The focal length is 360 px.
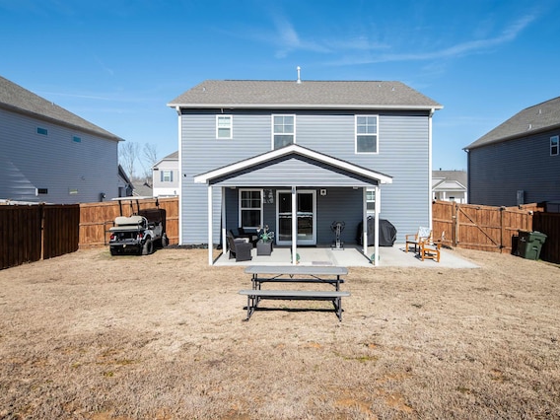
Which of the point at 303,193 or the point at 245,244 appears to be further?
the point at 303,193

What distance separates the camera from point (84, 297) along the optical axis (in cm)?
774

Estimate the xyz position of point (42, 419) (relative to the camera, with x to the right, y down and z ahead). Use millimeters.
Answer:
(-2215, 1957, 3383)

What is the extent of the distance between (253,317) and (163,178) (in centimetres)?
4081

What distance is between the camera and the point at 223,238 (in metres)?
13.9

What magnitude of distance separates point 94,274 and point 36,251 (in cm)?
349

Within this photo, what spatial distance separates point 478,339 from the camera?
17.4 feet

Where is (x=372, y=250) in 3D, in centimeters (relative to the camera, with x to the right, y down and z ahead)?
(342, 152, 1339)

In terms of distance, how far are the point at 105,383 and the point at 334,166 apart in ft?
28.2

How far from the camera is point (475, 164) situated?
26.9 meters

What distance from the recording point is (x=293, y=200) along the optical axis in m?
11.3

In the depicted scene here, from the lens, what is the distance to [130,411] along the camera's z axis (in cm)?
351

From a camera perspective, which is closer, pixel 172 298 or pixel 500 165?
pixel 172 298

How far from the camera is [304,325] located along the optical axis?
19.3 feet

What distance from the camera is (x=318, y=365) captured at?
4.49 meters

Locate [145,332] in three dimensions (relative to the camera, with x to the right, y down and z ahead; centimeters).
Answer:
(-209, 190, 561)

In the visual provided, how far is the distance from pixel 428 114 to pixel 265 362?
526 inches

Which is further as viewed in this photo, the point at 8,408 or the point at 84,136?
the point at 84,136

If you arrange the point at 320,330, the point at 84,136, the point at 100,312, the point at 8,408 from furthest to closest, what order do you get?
the point at 84,136 > the point at 100,312 > the point at 320,330 > the point at 8,408

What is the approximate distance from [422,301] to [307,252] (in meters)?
5.88

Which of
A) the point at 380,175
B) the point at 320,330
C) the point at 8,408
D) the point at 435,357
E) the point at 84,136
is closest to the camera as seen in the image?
the point at 8,408

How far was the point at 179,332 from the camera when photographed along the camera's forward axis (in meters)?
5.60

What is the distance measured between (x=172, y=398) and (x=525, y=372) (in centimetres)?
407
